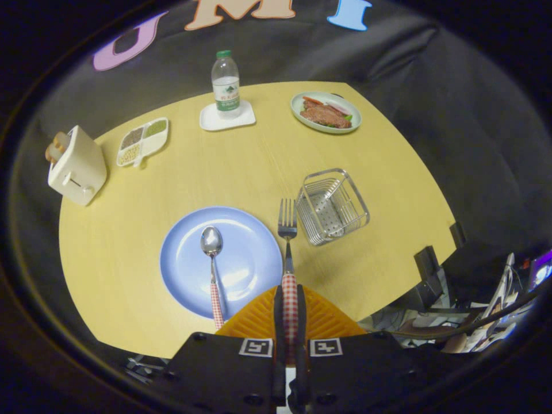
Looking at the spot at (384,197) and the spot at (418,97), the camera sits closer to the spot at (384,197).
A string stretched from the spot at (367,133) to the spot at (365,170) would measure 16.7 cm.
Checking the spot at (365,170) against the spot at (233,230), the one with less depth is the spot at (233,230).
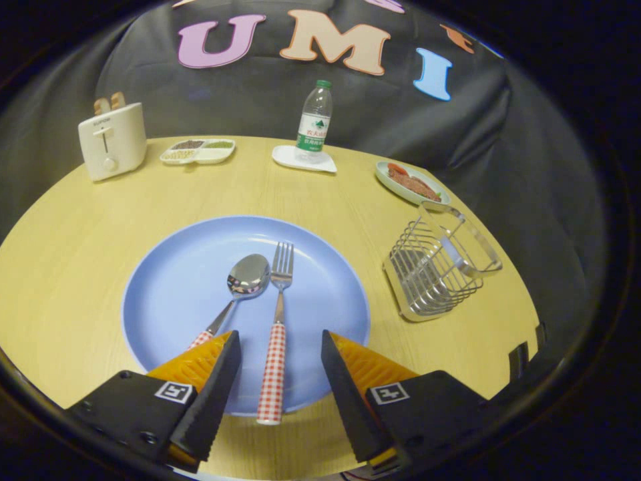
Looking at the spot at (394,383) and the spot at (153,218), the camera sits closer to the spot at (394,383).
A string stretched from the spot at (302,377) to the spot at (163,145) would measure 67.0 cm.
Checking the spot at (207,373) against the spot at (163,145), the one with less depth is the spot at (207,373).
